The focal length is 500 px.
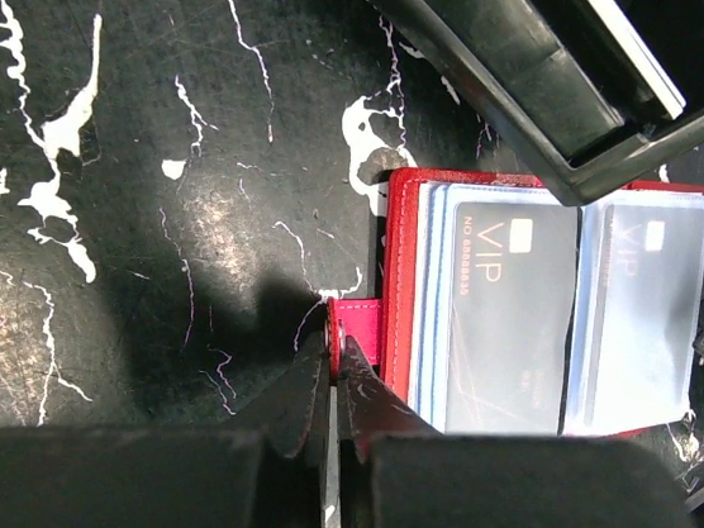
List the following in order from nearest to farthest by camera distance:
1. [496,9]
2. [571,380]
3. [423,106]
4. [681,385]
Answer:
[496,9], [423,106], [571,380], [681,385]

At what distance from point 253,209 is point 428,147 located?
0.200 feet

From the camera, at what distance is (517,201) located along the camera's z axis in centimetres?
16.3

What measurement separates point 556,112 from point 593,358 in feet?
0.321

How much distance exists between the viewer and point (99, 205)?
123mm

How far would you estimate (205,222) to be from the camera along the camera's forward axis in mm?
134

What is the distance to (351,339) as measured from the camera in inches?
5.65

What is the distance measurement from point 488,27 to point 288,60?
5.4 centimetres

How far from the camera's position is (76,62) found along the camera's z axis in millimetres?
118

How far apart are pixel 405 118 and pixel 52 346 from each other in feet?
0.392

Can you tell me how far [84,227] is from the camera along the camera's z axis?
0.122 metres

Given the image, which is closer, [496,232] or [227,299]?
[227,299]

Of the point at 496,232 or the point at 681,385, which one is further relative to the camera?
the point at 681,385

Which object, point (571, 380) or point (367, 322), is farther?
point (571, 380)

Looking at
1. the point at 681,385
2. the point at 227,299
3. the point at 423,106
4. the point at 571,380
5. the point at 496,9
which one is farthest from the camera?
the point at 681,385

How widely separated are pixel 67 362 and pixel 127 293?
0.075ft

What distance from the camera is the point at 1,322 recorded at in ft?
0.382

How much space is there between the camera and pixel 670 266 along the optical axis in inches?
7.74

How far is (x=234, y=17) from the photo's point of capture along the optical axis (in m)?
0.133

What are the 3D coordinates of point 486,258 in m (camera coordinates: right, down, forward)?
(0.043, -0.002, 0.160)

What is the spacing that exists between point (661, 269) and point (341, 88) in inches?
5.65

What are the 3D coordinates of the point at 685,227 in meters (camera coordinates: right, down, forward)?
(0.132, -0.014, 0.197)

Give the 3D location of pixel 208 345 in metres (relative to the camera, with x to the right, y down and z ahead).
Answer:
(-0.041, 0.023, 0.138)
